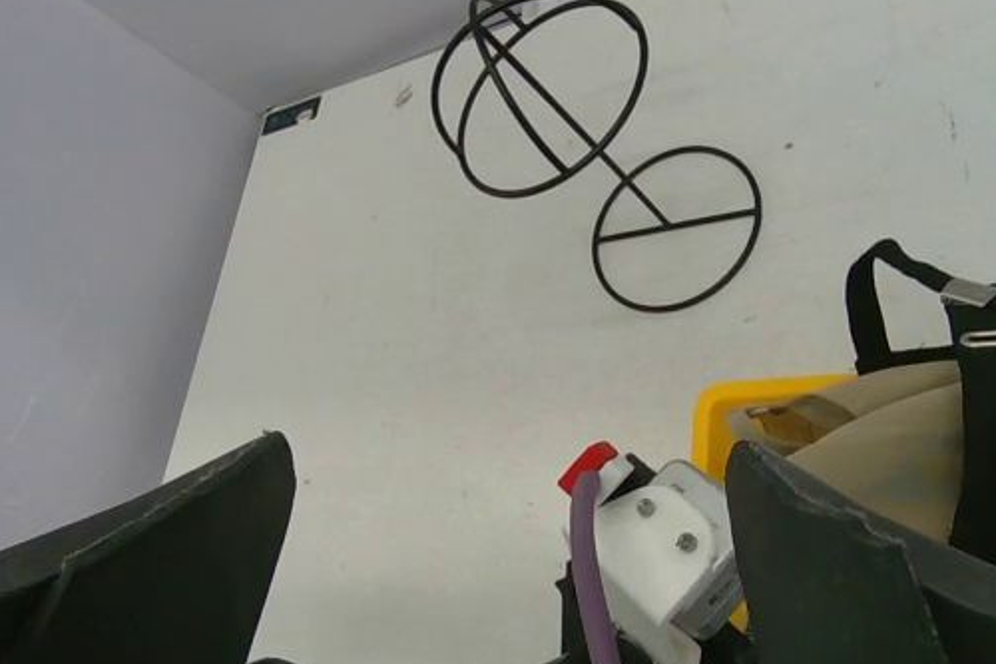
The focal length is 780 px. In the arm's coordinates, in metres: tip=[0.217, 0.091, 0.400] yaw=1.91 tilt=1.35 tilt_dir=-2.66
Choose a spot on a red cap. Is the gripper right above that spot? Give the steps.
Red cap: at (600, 459)
Going straight down, the gripper lands at: (717, 550)
Error right in the picture ≈ -0.038 m
Error up in the picture ≈ 0.034 m
Picture right, in the arm's axes = (cos(yaw), sin(yaw)) = (cos(1.91), sin(1.91)) = (-0.333, 0.943)
Picture up, in the arm's axes = (-sin(yaw), cos(yaw)) = (-0.943, -0.333)
Move = error right × picture right + error up × picture up = -0.038 × (-0.333, 0.943) + 0.034 × (-0.943, -0.333) = (-0.019, -0.047) m
New position = tip + move = (0.217, 0.091) + (-0.019, -0.047) = (0.198, 0.044) m
Distance to move = √((-0.019)² + (-0.047)²) = 0.051 m
Lined up (within 0.02 m)? 0.051 ≥ 0.02, so no
